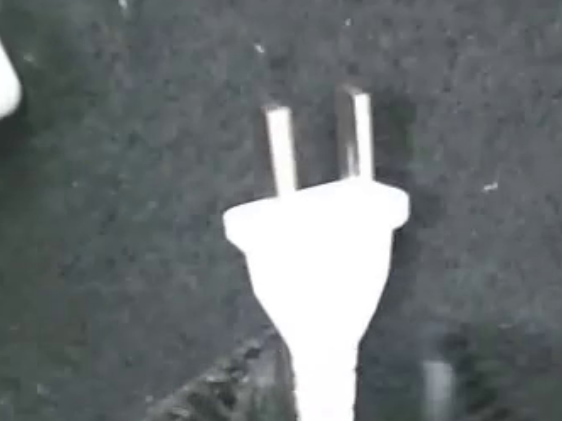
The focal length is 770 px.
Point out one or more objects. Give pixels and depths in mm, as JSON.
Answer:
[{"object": "white two-prong plug", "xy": [314, 261], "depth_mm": 106}]

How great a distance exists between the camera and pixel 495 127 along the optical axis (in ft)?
0.363

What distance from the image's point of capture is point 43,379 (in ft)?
0.413

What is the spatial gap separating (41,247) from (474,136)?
68mm

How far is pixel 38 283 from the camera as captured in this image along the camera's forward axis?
12.3cm

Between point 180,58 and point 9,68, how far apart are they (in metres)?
0.024

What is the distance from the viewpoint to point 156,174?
4.63 inches

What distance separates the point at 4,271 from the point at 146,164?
28mm

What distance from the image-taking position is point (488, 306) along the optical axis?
4.56 inches

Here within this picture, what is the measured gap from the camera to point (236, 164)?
0.116 m

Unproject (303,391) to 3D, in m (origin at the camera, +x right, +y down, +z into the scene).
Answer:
(0.003, 0.027, 0.114)

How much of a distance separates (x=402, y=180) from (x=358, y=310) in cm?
2.1

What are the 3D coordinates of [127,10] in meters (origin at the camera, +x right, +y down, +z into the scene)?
(-0.021, -0.028, 0.113)

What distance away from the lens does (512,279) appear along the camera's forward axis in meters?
0.115

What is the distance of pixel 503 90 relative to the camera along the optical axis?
110 millimetres
